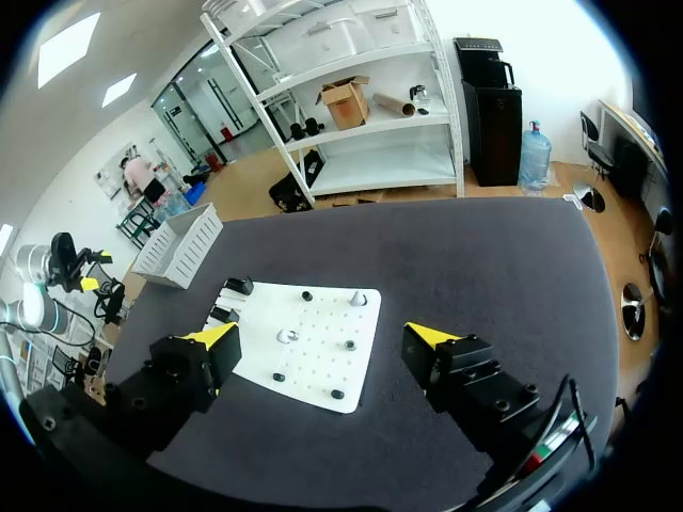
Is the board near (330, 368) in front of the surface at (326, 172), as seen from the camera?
yes
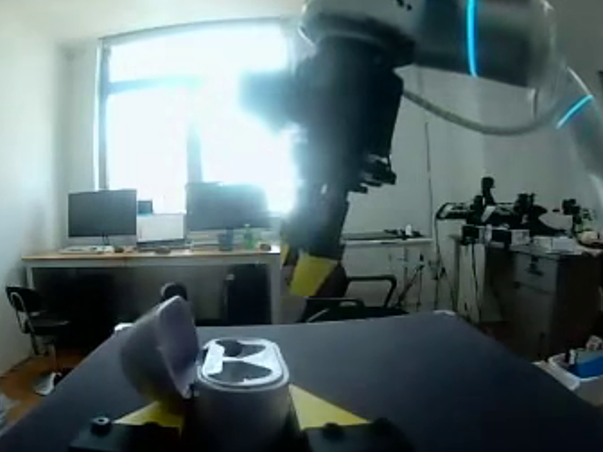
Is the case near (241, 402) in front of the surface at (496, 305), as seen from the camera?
yes
